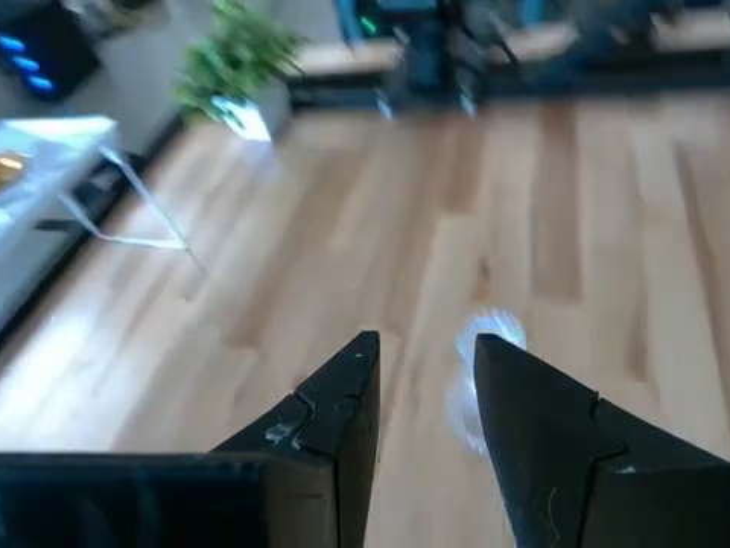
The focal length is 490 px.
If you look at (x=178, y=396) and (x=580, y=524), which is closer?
(x=580, y=524)

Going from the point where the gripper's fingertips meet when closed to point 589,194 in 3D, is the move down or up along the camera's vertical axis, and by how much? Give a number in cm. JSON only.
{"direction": "up", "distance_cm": 9.9}

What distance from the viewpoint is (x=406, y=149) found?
1.935ft

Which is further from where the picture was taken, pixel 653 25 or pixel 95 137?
pixel 653 25

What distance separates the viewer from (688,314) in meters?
0.370

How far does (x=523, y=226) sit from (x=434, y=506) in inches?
10.62

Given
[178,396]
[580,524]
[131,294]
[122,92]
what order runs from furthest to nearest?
[122,92], [131,294], [178,396], [580,524]

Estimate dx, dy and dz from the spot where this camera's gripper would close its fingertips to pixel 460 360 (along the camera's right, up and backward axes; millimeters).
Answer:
(61, -48, -279)

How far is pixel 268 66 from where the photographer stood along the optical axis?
578 millimetres

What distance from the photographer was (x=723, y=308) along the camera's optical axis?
0.366 meters

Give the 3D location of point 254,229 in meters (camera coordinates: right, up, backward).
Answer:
(-0.121, 0.050, -0.551)

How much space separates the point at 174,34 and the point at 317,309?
12.331 ft

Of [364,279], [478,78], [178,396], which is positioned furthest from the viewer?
[478,78]

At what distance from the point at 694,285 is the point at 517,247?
0.145m

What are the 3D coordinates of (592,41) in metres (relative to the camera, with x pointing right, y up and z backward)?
(0.253, 0.258, -0.536)

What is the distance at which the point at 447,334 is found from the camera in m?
0.407

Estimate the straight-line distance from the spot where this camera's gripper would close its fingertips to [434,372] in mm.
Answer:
286

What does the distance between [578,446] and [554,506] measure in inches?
0.51

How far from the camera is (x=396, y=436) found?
35.8 cm

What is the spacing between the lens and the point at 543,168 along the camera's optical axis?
51.5 centimetres

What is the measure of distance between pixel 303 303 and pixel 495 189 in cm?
23.0

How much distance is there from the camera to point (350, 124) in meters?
0.653

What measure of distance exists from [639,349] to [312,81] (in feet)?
1.874

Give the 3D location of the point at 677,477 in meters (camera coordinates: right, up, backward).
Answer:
(0.028, -0.018, -0.043)

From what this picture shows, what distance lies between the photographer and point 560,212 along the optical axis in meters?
0.468

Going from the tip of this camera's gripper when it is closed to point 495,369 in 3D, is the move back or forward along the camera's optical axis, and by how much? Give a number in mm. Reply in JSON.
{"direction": "back", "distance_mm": 20}

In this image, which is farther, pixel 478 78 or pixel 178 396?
pixel 478 78
